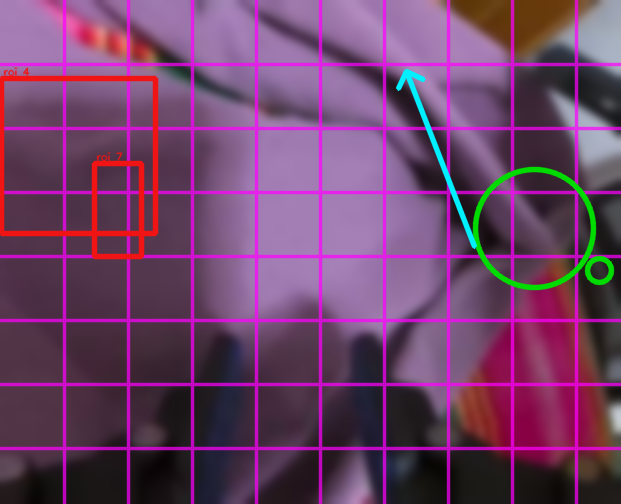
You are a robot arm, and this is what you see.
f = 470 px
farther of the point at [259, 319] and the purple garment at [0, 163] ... the point at [259, 319]
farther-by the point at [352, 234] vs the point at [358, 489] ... 4.2 centimetres
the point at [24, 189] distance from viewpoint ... 10.9 centimetres
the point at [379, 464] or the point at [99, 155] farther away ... the point at [99, 155]
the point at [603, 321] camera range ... 89.5 centimetres
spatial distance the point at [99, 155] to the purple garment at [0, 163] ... 3.0 centimetres
